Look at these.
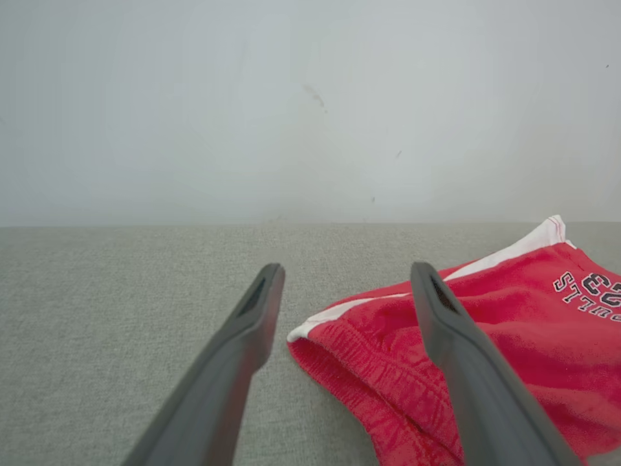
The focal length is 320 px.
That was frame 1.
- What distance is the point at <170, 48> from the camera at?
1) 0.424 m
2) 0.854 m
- 1
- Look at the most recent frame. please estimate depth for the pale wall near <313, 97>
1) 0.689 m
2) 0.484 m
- 2
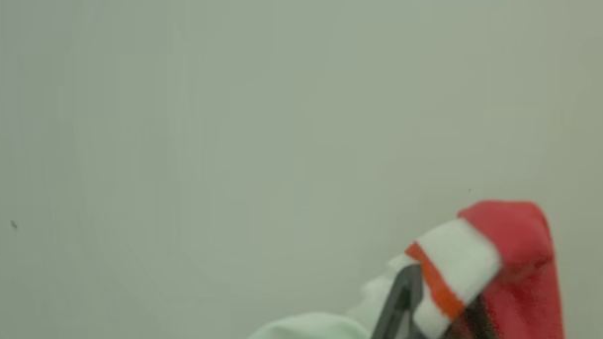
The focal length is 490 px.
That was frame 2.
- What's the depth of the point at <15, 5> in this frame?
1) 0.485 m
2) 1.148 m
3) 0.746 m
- 1
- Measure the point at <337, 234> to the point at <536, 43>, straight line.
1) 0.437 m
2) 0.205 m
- 1
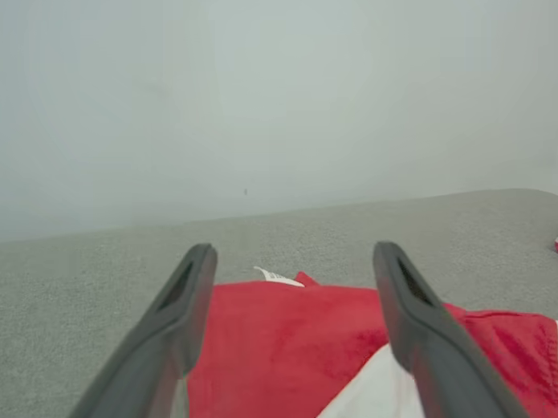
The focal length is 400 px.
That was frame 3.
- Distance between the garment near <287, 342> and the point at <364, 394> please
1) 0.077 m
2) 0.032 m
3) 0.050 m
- 3
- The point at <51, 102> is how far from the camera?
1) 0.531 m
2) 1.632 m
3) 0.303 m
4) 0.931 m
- 1
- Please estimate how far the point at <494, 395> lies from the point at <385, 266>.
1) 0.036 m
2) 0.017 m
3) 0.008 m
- 1
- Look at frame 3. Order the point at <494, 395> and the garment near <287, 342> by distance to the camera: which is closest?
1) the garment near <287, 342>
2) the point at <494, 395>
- 2
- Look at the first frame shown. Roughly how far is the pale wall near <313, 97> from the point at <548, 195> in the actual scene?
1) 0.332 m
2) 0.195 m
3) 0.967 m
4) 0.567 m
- 4
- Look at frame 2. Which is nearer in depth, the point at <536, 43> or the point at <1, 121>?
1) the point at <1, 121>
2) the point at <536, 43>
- 1
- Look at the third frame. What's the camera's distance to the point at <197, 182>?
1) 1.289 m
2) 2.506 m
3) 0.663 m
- 3
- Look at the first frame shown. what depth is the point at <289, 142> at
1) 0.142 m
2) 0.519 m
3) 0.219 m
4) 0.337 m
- 2
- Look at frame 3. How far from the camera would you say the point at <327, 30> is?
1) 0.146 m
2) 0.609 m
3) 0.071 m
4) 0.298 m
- 2
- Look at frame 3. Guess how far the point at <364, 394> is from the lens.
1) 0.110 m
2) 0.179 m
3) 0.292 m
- 2
